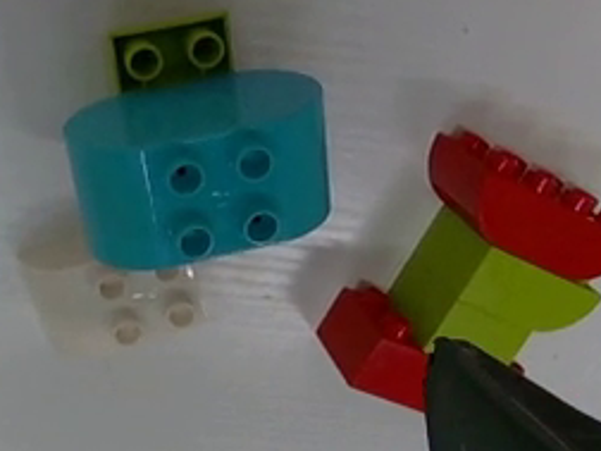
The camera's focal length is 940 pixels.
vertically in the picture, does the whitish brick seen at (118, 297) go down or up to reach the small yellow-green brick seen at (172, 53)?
Up.
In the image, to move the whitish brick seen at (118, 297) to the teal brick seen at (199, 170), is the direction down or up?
Up.
